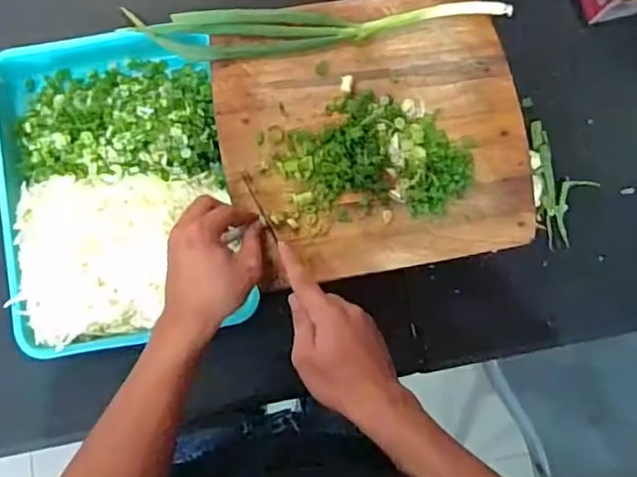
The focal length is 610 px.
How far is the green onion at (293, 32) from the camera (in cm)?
62.1
